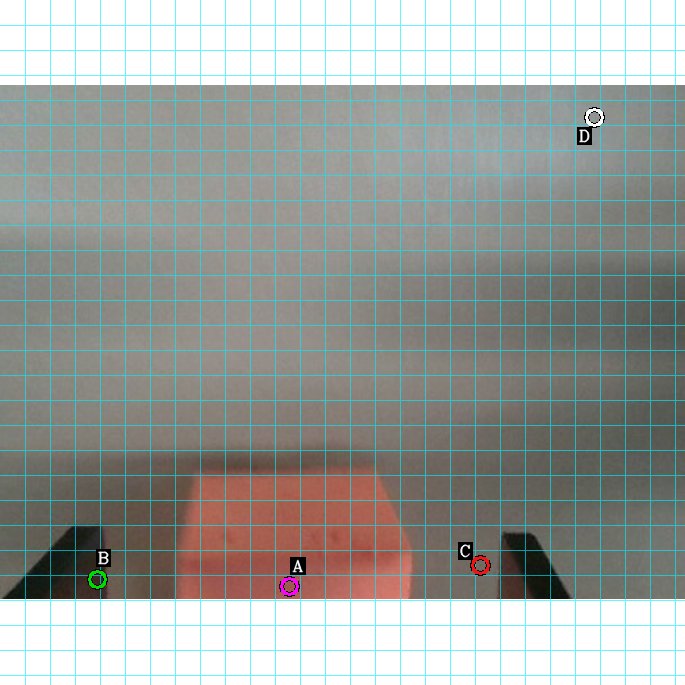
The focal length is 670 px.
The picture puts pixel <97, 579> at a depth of 14.9cm.
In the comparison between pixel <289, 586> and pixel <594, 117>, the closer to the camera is pixel <289, 586>.
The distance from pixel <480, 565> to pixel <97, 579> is 14.7cm.
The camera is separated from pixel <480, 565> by 24.8cm.
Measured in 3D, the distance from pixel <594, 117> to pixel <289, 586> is 17.5cm.
